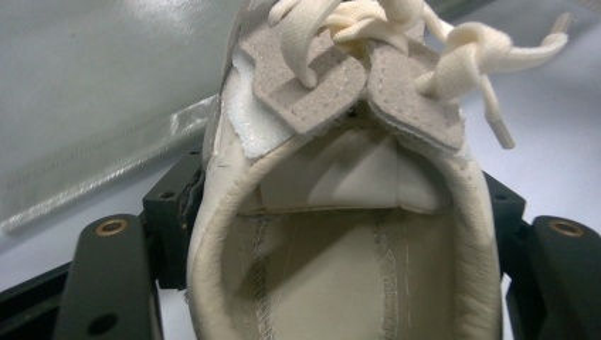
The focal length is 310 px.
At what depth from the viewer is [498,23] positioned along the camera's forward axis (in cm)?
22.8

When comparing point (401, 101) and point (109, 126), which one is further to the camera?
point (109, 126)

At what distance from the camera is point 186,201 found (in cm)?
7.7

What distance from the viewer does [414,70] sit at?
2.59 inches

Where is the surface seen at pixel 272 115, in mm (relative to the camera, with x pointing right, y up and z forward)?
(-6, 12, 65)

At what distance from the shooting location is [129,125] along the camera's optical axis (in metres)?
0.167

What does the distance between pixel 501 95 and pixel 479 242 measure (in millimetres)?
178

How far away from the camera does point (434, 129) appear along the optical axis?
61 millimetres

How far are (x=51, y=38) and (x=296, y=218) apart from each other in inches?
7.77

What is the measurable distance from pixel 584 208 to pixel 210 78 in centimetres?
22.8

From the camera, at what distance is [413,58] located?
0.221 feet

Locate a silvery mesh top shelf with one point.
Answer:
[87,106]

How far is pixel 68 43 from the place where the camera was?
0.185m

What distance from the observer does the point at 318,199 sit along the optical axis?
0.075 metres

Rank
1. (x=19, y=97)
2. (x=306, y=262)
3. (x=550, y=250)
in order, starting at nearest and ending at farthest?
(x=550, y=250), (x=306, y=262), (x=19, y=97)

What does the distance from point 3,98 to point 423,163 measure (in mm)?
217

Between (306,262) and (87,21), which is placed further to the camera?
(87,21)

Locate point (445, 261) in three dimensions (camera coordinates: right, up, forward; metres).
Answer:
(0.035, -0.022, 0.073)
